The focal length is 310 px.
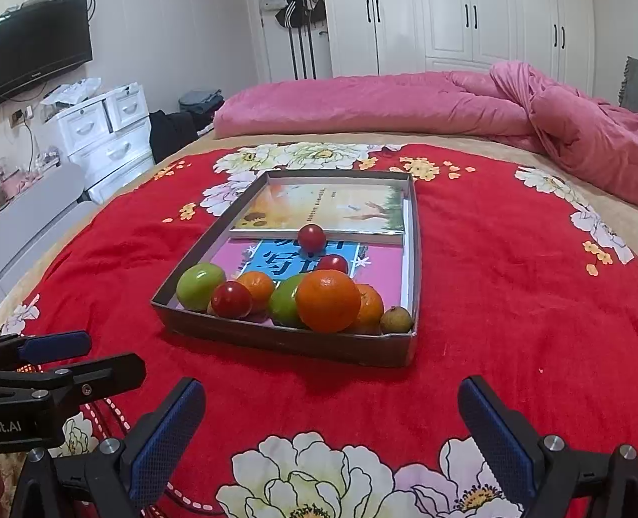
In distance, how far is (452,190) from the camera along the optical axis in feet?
1.329

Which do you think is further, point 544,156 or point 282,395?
point 544,156

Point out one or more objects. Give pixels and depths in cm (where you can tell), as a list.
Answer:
- wall television [30,51]
- box [287,340]: 21.5 cm
- pink quilt [437,101]: 69.0 cm
- orange [328,301]: 18.4 cm

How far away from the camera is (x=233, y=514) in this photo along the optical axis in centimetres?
13.4

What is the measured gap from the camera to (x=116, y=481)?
0.045 m

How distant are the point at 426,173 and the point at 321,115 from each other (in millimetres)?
420

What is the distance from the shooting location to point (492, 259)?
0.941ft

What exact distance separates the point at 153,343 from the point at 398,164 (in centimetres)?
45.6

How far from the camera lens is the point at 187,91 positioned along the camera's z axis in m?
2.106

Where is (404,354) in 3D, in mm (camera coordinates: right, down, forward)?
(59, 66, 200)

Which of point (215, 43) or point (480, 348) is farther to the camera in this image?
point (215, 43)

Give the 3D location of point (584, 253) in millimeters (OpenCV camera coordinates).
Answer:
(311, -17, 261)

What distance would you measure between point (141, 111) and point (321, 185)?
147.7cm

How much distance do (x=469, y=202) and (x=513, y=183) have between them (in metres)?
0.117

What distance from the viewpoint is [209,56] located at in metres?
2.234

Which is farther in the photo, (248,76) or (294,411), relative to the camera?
(248,76)

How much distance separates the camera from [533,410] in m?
0.153

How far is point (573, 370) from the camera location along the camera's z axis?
0.165 m
